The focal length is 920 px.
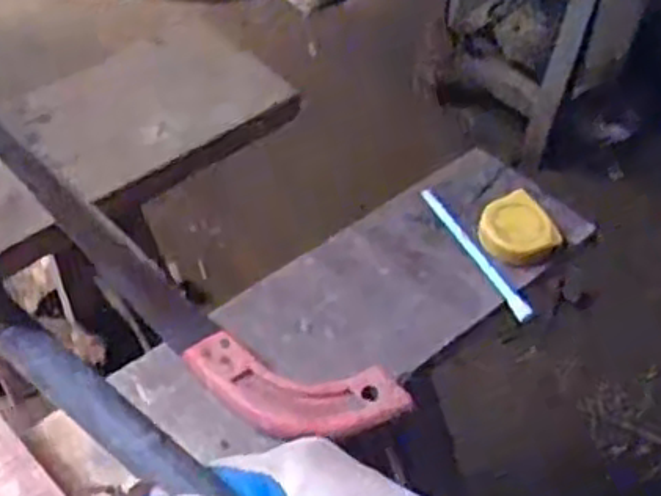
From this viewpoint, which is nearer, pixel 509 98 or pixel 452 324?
pixel 452 324

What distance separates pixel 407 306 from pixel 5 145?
37.0 centimetres

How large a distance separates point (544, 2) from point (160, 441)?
1110mm

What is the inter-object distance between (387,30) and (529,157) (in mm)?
354

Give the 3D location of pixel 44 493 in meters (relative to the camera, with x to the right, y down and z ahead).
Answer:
(-0.167, 0.143, 0.537)

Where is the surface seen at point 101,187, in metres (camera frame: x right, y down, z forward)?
(-0.183, -0.048, 0.735)

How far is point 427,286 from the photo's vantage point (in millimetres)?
702

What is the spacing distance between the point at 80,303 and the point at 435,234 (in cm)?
28.0

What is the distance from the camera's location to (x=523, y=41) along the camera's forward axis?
1.39 meters

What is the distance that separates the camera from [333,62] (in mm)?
1641

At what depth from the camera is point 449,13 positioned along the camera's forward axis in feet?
4.70

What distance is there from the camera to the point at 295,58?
1660 mm

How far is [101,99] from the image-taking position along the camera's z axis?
0.81m

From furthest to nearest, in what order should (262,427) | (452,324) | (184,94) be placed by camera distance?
(184,94) > (452,324) > (262,427)

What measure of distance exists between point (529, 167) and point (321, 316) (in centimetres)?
84.4

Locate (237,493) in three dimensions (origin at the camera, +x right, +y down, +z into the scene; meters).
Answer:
(-0.038, 0.100, 0.376)

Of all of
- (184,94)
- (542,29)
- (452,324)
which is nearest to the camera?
(452,324)

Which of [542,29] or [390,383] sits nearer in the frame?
[390,383]

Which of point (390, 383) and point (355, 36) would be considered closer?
point (390, 383)

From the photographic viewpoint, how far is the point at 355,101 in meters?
1.64

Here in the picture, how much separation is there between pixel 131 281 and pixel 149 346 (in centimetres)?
5.6

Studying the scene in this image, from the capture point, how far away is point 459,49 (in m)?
1.49

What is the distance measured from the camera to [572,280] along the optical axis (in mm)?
730
